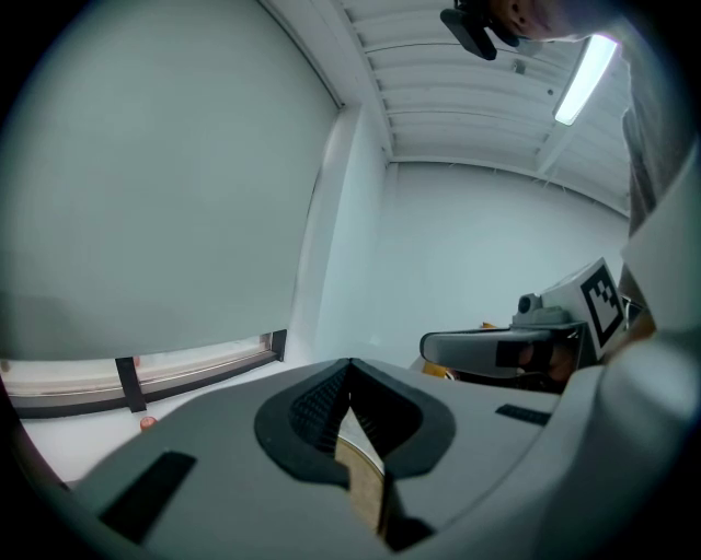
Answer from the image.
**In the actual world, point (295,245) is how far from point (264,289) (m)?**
0.327m.

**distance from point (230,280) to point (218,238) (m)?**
0.186m.

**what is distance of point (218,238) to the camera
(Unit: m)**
0.551m.

